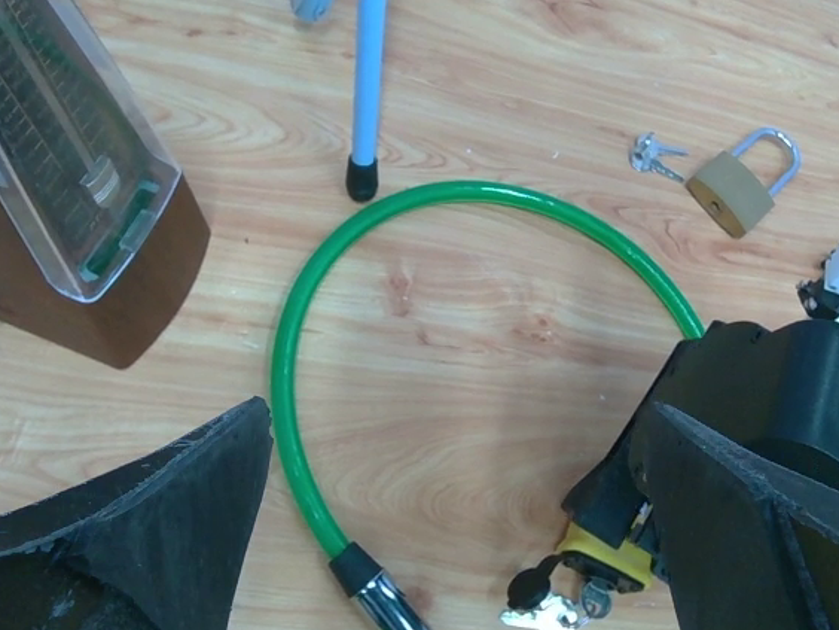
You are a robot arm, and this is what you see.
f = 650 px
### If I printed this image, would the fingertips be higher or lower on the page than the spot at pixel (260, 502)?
higher

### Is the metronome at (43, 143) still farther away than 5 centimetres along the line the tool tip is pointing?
yes

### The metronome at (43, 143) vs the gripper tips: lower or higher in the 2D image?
higher

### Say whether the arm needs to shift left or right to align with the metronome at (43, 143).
left

